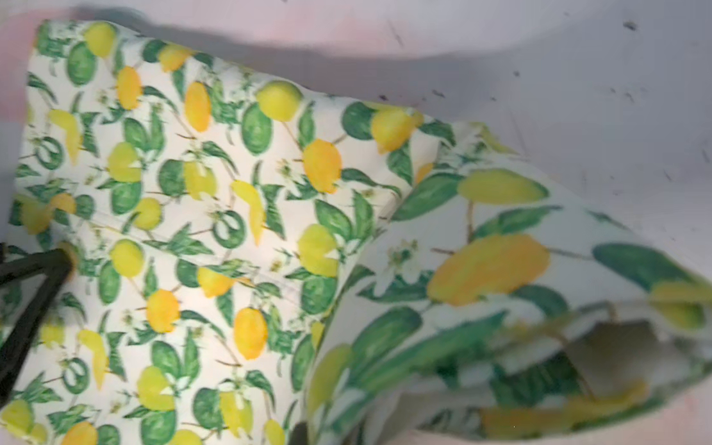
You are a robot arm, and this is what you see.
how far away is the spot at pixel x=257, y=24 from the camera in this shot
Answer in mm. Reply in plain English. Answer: The spot at pixel x=257, y=24 has a depth from the camera of 234mm.
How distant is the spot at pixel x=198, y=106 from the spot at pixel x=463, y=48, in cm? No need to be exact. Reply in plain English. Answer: The spot at pixel x=198, y=106 lies at a distance from the spot at pixel x=463, y=48 of about 13cm.
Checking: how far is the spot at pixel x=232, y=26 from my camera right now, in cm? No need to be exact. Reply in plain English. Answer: From where the picture was taken, the spot at pixel x=232, y=26 is about 24cm away.
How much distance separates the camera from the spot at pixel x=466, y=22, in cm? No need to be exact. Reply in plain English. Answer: From the viewpoint of this photo, the spot at pixel x=466, y=22 is 21cm away.
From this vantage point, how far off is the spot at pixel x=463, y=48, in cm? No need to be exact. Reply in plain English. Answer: In camera coordinates, the spot at pixel x=463, y=48 has a depth of 21cm.
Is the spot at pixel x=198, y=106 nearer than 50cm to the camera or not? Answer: Yes.
